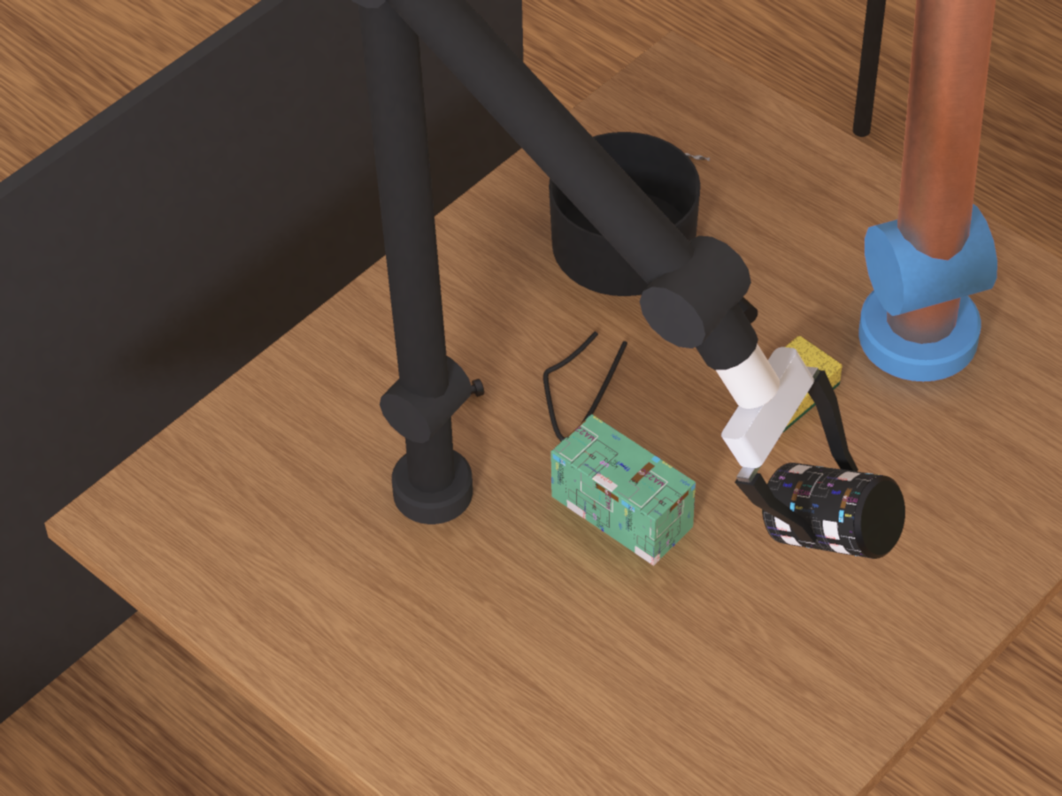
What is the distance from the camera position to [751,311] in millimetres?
2703

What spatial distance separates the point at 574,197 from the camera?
83.07 inches

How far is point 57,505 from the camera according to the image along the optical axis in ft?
10.395

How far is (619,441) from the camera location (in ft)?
8.680

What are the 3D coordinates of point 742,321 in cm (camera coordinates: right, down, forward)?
(17.6, -6.4, 212.6)

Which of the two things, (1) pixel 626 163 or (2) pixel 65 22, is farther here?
(2) pixel 65 22

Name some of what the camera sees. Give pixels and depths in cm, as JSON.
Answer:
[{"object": "box", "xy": [622, 489], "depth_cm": 260.6}]

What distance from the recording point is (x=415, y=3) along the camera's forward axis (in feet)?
6.936

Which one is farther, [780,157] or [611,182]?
[780,157]

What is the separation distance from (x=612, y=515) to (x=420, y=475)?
203mm

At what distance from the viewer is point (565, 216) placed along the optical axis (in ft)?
9.284

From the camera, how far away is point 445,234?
2945mm

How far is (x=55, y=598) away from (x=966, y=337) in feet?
4.045

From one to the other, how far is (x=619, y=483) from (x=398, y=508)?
24.2 cm

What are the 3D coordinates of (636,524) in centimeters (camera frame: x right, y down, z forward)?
(10.8, 12.9, 261.1)

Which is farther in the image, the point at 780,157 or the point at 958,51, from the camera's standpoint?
the point at 780,157

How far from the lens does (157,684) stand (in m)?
3.368

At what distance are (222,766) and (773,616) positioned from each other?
0.975 m
